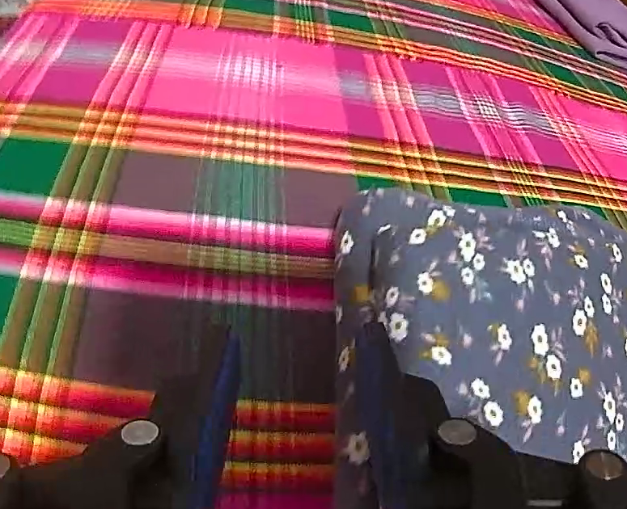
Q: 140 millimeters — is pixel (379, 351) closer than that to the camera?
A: yep
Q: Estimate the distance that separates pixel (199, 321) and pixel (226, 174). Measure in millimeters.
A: The distance of pixel (199, 321) from pixel (226, 174) is about 75 millimeters.
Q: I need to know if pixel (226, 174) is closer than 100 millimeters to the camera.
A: nope
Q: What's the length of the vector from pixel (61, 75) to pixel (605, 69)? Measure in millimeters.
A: The segment joining pixel (61, 75) and pixel (605, 69) has a length of 517 millimeters.
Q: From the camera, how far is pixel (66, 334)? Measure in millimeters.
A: In this image, the depth of pixel (66, 334) is roughly 151 millimeters.
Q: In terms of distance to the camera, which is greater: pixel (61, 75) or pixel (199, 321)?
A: Seen from the camera, of pixel (61, 75) and pixel (199, 321) the further one is pixel (61, 75).
